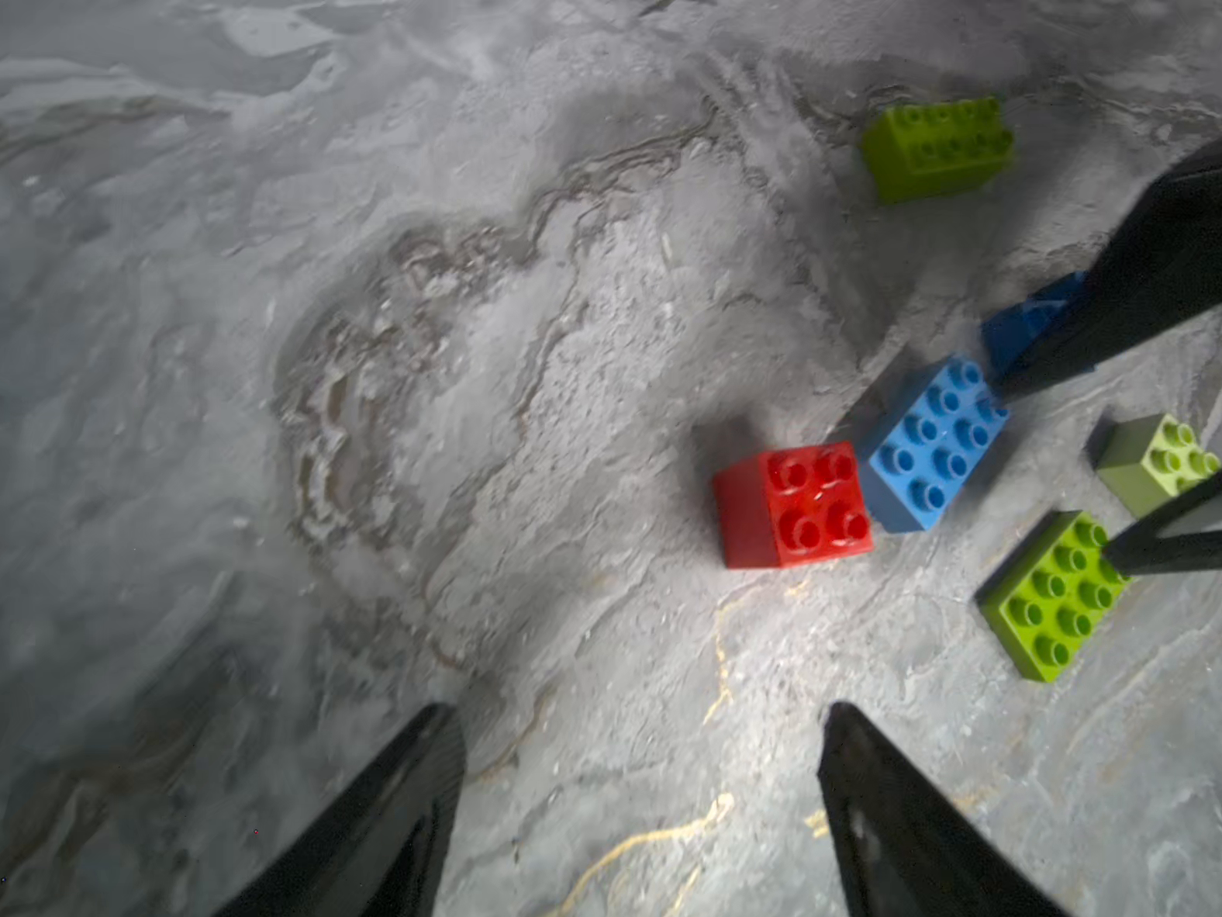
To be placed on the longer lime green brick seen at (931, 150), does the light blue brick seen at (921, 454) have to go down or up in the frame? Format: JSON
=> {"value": "up"}
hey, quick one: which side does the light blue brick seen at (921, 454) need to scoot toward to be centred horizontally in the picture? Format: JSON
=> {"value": "left"}
